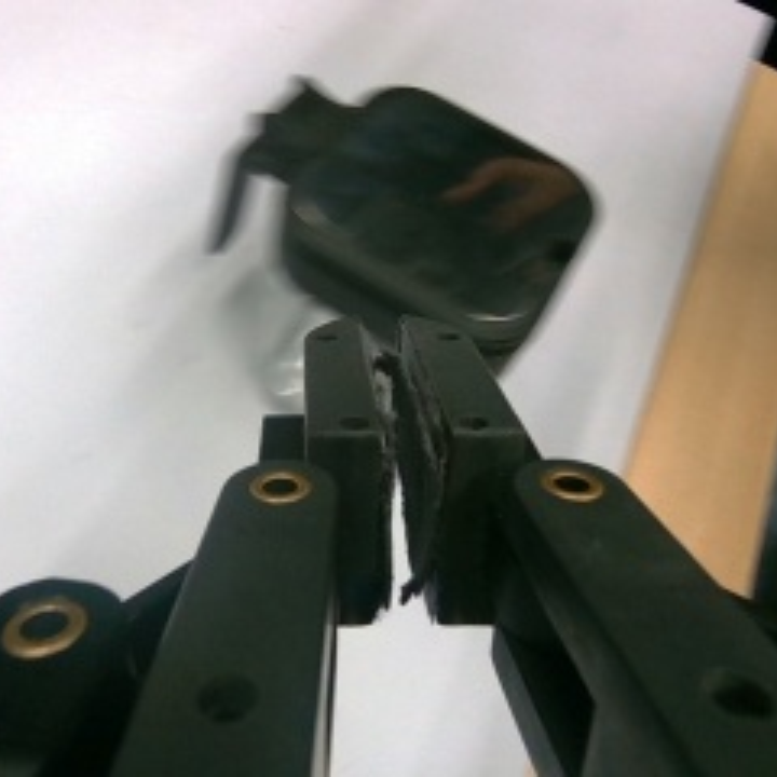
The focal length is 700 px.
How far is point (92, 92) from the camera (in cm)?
30.1
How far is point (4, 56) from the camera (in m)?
0.30
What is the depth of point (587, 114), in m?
0.36
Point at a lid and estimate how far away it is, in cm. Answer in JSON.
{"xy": [428, 208], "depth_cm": 18.0}
